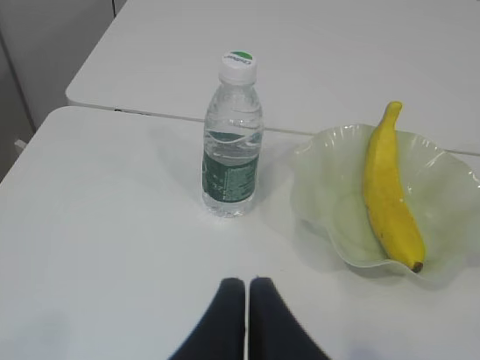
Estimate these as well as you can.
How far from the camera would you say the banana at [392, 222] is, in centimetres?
about 43.5 centimetres
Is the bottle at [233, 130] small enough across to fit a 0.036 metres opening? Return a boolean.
false
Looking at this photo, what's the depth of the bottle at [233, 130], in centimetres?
about 39.2 centimetres
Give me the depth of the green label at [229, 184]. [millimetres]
about 428 millimetres
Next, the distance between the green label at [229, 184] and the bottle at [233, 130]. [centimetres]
about 6.0 centimetres
